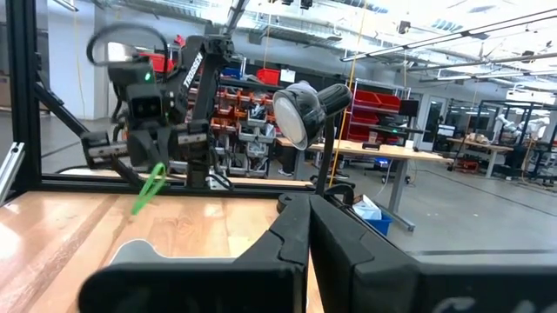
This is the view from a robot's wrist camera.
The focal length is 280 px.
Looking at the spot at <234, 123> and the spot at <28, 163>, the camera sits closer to the spot at <28, 163>.
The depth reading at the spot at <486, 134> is 5.40 m.
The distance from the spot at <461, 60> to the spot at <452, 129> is 1.30 m.
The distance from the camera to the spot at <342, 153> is 2.57 m.
